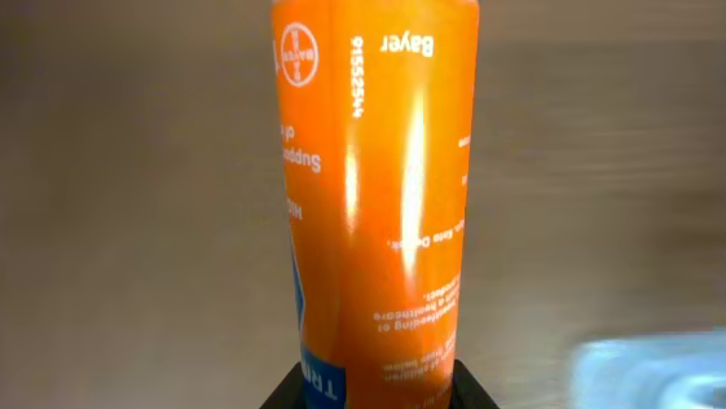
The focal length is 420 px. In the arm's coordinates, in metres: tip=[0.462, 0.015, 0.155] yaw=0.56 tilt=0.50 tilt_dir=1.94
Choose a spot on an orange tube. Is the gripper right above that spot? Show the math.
Orange tube: at (377, 56)
Going straight down, the gripper lands at: (379, 382)
Gap right in the picture ≈ -0.005 m
Gap up in the picture ≈ 0.054 m
Picture right, in the arm's axes = (cos(yaw), sin(yaw)) = (cos(0.56), sin(0.56)) = (0.847, 0.531)
Picture up, in the arm's axes = (-sin(yaw), cos(yaw)) = (-0.531, 0.847)
Move = gap right * picture right + gap up * picture up = -0.005 * (0.847, 0.531) + 0.054 * (-0.531, 0.847) = (-0.033, 0.043) m
Target = tip + move = (0.462, 0.015) + (-0.033, 0.043) = (0.429, 0.058) m
Distance to move = sqrt((-0.033)^2 + 0.043^2) = 0.054 m
Lined up (within 0.02 m)? 0.054 >= 0.02, so no
